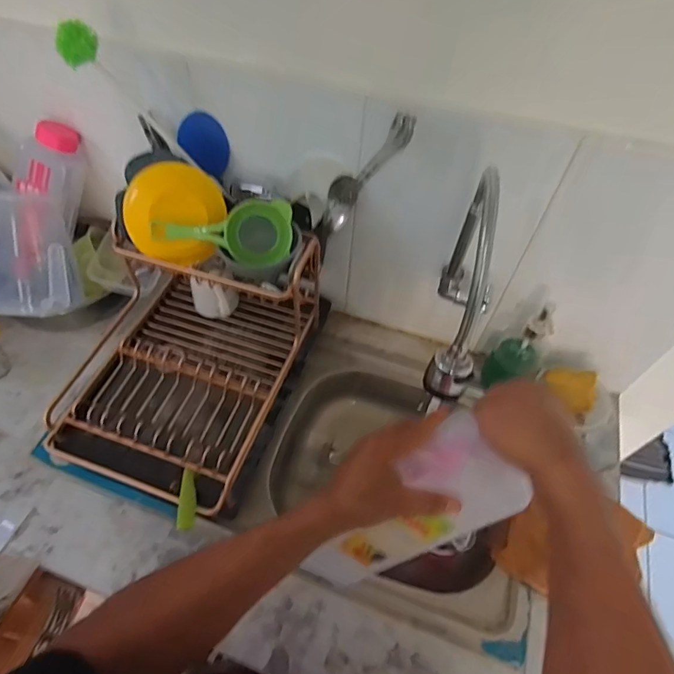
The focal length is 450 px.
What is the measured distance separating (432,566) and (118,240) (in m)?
0.660

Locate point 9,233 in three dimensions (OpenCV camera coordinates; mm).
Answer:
(-524, -165, 702)

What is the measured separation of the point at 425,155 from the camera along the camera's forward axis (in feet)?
1.979

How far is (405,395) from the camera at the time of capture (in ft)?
2.589

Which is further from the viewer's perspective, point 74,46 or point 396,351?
point 396,351

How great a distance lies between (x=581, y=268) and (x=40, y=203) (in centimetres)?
84.9

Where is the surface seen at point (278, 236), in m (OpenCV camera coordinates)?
(-0.087, -0.143, 0.652)

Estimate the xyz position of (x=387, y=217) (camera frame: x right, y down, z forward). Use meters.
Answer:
(0.076, -0.183, 0.710)

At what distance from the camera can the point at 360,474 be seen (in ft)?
1.304

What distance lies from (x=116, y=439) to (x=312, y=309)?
0.365 meters

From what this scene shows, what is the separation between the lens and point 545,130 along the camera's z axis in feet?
1.744

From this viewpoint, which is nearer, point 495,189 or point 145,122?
point 495,189

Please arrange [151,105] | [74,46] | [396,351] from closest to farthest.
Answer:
[74,46]
[151,105]
[396,351]

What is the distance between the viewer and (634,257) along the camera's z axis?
62.7 centimetres

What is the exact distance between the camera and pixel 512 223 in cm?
61.2

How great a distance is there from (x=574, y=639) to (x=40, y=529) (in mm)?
651

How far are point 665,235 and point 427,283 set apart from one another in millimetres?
319

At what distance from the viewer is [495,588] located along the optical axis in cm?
61.2

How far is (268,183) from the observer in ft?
2.247

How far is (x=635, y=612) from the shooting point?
10.70 inches

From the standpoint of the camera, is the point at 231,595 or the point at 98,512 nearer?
the point at 231,595

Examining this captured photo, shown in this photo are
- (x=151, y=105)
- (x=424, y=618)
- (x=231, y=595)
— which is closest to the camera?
(x=231, y=595)

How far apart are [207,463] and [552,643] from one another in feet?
1.456
